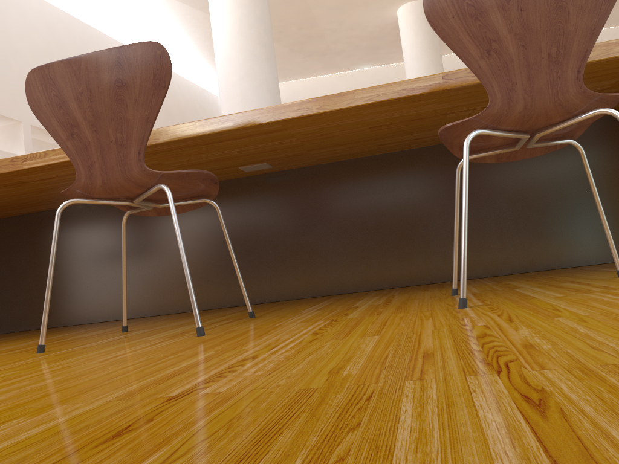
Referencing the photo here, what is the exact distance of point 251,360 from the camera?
73 cm

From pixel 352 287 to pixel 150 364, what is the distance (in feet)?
4.81

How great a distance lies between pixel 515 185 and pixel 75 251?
197cm

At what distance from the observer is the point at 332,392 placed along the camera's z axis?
0.48 m

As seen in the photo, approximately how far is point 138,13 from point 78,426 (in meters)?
6.01

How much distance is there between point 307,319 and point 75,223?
1692mm

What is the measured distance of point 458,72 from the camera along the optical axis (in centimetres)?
147

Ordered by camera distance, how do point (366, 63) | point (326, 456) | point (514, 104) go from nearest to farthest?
point (326, 456) < point (514, 104) < point (366, 63)

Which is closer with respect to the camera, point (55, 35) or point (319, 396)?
point (319, 396)

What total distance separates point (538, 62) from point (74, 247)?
217 cm

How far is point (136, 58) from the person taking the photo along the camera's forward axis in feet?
4.09

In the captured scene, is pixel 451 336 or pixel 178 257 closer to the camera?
pixel 451 336

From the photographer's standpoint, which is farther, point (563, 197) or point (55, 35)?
point (55, 35)

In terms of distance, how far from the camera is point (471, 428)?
336mm

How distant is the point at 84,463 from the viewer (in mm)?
364

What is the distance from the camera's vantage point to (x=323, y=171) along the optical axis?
7.47 ft

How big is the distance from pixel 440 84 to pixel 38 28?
396 centimetres

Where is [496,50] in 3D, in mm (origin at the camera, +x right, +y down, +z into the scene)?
(381, -370, 1093)

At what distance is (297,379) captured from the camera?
1.83 feet

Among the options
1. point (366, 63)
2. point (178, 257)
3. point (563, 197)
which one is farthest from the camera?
point (366, 63)

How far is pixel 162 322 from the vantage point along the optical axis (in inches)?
72.3

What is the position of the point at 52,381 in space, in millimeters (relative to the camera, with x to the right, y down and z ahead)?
(-370, 215, 770)

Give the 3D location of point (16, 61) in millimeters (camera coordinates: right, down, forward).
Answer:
(-2170, -1261, 3972)
